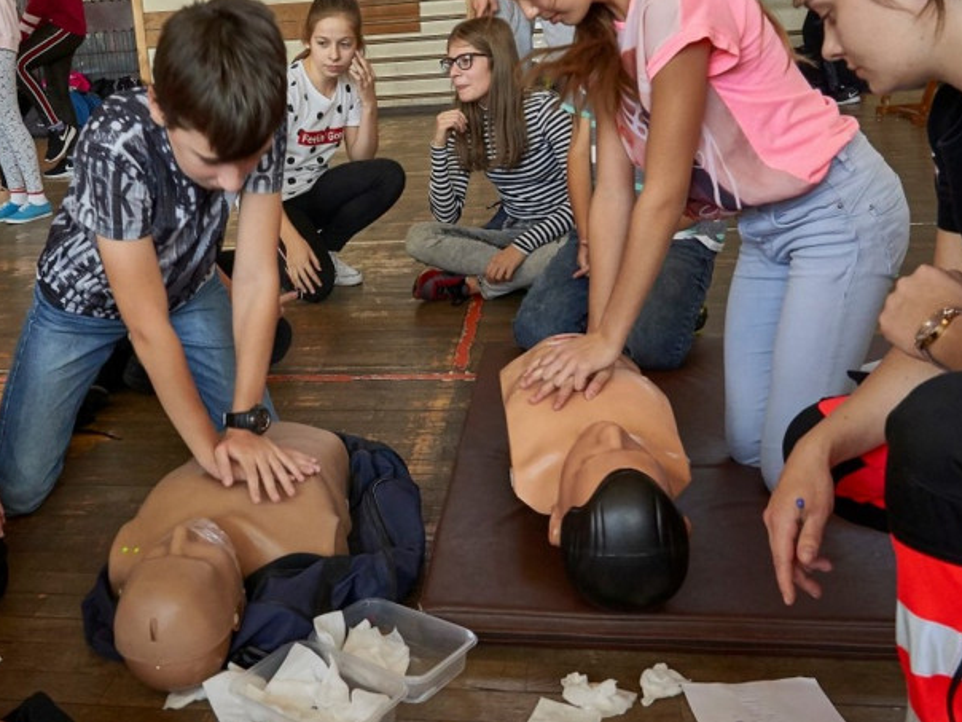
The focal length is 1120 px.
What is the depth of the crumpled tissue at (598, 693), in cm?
153.2
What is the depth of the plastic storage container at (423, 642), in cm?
164.4
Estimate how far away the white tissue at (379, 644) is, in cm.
160.8
